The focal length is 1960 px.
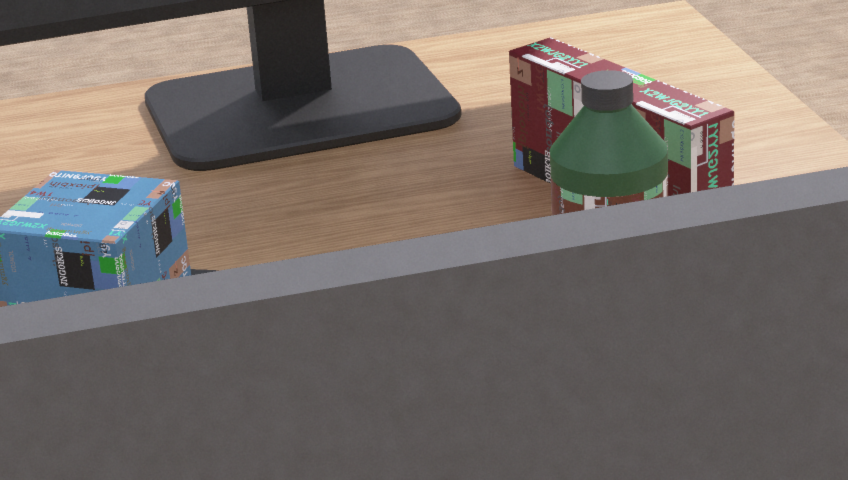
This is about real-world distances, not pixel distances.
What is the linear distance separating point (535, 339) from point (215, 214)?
84.4cm

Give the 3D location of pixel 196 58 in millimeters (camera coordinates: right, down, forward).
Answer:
(-472, -377, 4059)

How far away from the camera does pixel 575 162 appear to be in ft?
3.707

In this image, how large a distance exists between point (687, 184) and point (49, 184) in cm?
46.3

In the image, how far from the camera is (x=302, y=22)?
1481mm

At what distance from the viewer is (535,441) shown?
20.98 inches

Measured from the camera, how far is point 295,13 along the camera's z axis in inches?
58.11

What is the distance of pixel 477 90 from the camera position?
1.517 m

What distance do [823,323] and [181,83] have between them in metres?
1.057

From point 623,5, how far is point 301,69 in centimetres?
276.6

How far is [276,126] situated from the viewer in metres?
1.451

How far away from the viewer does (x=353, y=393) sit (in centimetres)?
51.3

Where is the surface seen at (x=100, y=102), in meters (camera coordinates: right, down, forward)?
(-0.255, -0.108, 1.543)

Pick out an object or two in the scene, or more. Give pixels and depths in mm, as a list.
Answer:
- monitor (266,94): 1496 mm

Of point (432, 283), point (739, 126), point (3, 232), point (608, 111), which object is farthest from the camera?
point (739, 126)

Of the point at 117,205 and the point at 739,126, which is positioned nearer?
the point at 117,205

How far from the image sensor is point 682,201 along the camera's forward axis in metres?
0.530

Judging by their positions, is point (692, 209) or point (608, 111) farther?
point (608, 111)
